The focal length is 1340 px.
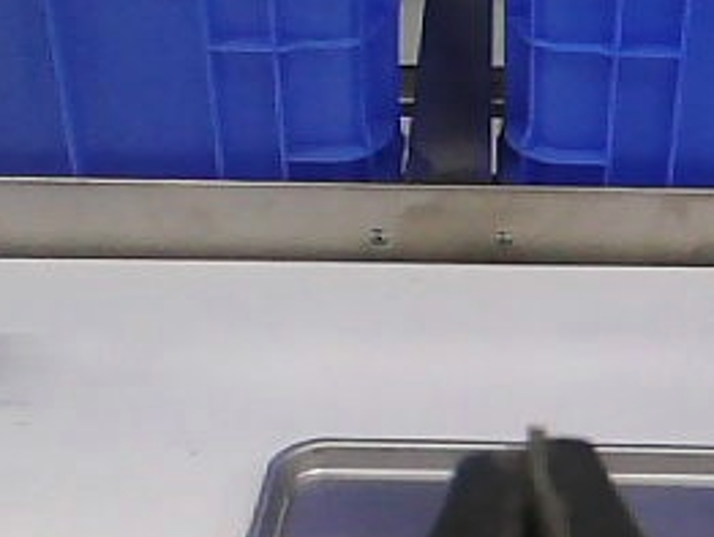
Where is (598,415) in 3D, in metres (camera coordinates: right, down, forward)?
(0.089, 0.054, 0.491)

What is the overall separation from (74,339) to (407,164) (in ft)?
0.54

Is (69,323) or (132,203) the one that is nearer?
(69,323)

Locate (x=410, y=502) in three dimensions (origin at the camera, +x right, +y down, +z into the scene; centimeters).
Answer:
(1.8, 7.7, 44.7)

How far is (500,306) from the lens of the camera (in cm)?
56.6

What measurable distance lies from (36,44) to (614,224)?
26.3cm

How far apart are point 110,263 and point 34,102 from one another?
7.8 centimetres

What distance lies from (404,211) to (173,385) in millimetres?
141

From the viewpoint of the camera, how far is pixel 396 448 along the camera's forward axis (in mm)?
462

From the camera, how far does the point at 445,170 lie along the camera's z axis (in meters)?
0.61

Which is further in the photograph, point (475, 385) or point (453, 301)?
point (453, 301)

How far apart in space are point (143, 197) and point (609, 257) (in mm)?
212

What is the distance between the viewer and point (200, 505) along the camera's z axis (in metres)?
0.46

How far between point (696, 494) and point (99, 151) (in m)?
0.31

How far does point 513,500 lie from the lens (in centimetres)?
10.2

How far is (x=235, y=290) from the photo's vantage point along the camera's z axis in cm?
59.0

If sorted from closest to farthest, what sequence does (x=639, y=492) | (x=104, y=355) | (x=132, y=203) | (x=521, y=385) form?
(x=639, y=492) → (x=521, y=385) → (x=104, y=355) → (x=132, y=203)

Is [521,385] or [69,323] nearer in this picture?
[521,385]

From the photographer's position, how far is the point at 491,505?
101 millimetres

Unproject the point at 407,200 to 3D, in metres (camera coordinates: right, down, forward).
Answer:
(0.022, -0.030, 0.602)

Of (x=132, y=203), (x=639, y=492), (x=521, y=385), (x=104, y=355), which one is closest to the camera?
(x=639, y=492)

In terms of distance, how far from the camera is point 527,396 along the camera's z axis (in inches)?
19.93

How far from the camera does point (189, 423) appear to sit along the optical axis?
1.637 ft
